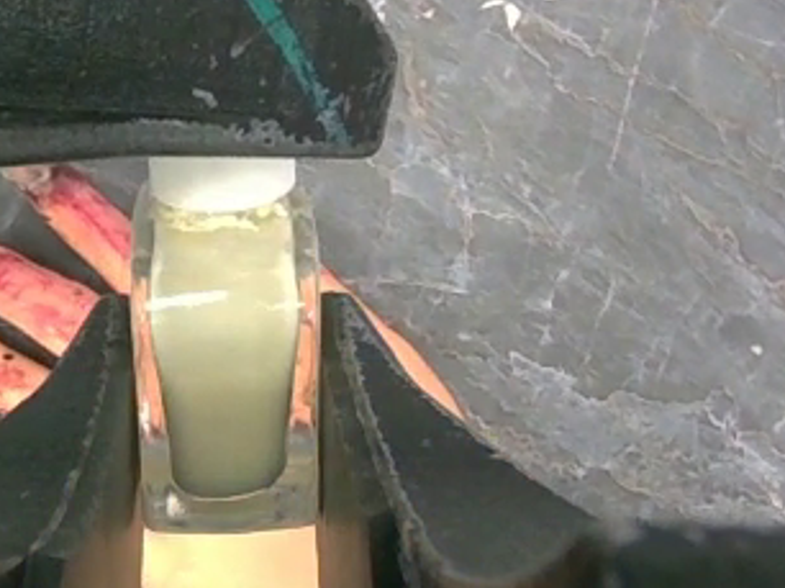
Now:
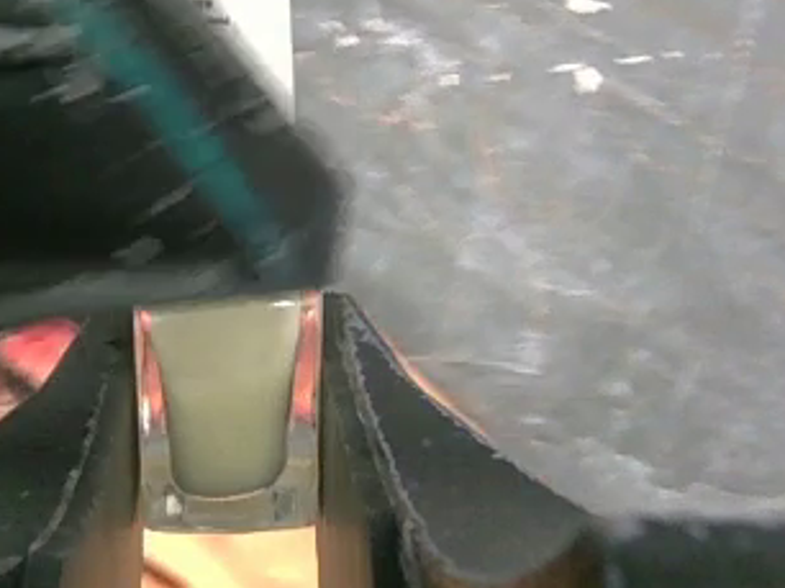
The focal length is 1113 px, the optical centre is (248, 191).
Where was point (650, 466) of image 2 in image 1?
[574, 376]
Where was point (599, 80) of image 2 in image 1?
[518, 16]
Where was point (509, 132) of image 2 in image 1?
[436, 66]
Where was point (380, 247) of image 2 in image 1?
[318, 176]
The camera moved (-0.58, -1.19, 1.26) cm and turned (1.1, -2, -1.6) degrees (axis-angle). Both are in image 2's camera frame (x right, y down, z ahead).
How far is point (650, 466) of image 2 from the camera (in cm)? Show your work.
In image 1: (574, 376)
Lens distortion: small
Corrected for the turn = (574, 376) rotated by (-1.1, 2, 1.6) degrees = (612, 410)
Parallax in y = 410 − 466 = -56 px
Pixels from centre = 410 − 191 = 219 px
Depth = (focal length × move down − pixels from centre × move ahead) ÷ parallax = (1113 × (-1.19) − 219 × 1.26) ÷ (-56) = (-1324.47 − 275.94) ÷ (-56) = -1600.41 ÷ (-56) = 28.6 cm
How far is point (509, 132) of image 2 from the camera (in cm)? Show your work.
In image 1: (436, 66)
Lens distortion: small
Corrected for the turn = (436, 66) rotated by (-1.1, 2, 1.6) degrees = (479, 93)
Parallax in y = 93 − 132 = -39 px
Pixels from centre = 93 − 191 = -98 px
Depth = (focal length × move down − pixels from centre × move ahead) ÷ parallax = (1113 × (-1.19) − (-98) × 1.26) ÷ (-39) = (-1324.47 − (-123.48)) ÷ (-39) = -1200.99 ÷ (-39) = 30.8 cm
